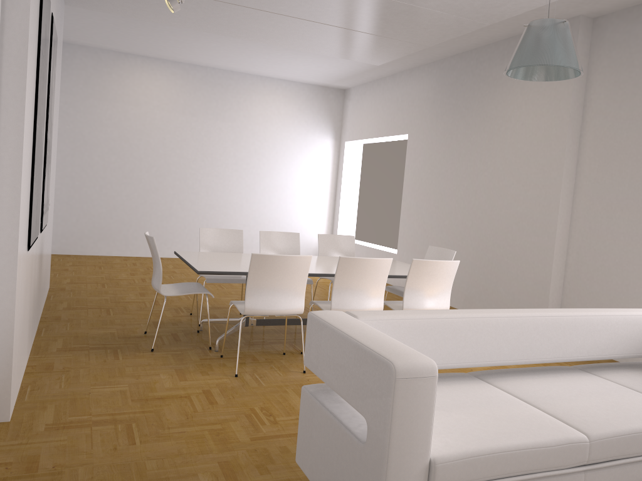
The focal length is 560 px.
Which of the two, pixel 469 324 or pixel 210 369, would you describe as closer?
pixel 469 324

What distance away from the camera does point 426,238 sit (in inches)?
325

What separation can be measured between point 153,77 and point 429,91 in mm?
4768

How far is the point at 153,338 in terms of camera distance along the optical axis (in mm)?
4896

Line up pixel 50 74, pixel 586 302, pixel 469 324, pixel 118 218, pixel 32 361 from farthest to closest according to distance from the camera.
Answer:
pixel 118 218
pixel 586 302
pixel 50 74
pixel 32 361
pixel 469 324

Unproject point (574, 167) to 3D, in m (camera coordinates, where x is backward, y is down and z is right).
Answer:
(-6.02, -0.67, 2.75)

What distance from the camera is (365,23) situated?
6.20m

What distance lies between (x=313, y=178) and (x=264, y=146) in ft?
3.86

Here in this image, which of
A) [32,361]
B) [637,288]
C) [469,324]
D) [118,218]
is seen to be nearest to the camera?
[469,324]

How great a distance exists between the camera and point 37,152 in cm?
370

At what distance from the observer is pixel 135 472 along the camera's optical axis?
2.65 meters

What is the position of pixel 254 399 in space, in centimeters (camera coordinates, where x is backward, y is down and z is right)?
(-368, 113, -44)

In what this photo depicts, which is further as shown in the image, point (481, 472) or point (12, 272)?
point (12, 272)

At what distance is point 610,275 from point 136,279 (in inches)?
230

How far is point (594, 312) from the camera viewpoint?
124 inches

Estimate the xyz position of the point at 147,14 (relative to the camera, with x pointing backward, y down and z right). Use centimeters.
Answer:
(-653, -253, -204)

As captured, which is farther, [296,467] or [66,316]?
[66,316]

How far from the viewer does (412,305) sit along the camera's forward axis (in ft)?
15.3

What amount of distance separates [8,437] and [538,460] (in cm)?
258

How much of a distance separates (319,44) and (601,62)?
11.0 feet

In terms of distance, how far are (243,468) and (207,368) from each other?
1.54 m

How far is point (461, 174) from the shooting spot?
24.9ft

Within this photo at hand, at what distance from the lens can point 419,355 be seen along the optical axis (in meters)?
1.98
